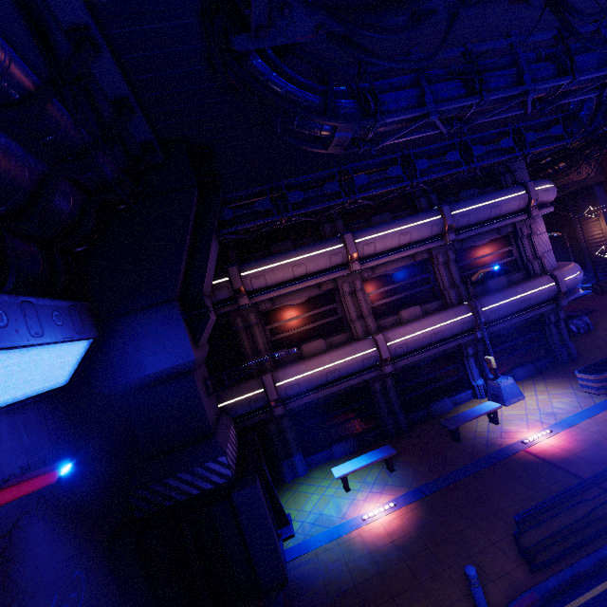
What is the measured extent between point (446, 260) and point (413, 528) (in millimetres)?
11222

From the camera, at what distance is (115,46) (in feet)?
18.6

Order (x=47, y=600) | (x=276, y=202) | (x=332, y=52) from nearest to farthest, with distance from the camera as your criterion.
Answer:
(x=47, y=600) → (x=332, y=52) → (x=276, y=202)

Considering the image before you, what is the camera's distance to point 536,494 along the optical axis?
8.46 m

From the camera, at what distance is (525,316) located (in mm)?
14836

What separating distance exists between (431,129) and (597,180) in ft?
99.4

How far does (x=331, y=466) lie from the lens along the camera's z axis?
13070 mm

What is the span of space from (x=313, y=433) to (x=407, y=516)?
5.30 metres

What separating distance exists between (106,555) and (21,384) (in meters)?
4.82

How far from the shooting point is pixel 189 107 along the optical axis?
773 centimetres

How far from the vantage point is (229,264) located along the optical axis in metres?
13.0

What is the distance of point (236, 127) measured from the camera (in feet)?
29.9

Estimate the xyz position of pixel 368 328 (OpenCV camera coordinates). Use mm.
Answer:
(2967, 1148, 13859)

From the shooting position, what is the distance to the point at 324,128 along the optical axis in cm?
618

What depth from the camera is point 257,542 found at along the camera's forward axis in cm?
813

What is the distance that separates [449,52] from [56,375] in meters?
11.3

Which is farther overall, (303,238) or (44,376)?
(303,238)

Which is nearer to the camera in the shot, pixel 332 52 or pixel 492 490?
pixel 332 52

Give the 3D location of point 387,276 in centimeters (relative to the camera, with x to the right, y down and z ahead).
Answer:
(408, -131, 1475)

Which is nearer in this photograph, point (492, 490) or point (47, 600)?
point (47, 600)

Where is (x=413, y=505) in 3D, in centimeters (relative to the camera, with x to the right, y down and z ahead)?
(341, 631, 946)

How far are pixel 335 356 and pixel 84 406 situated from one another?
28.5 ft

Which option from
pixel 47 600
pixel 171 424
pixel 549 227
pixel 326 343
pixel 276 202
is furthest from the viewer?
pixel 549 227
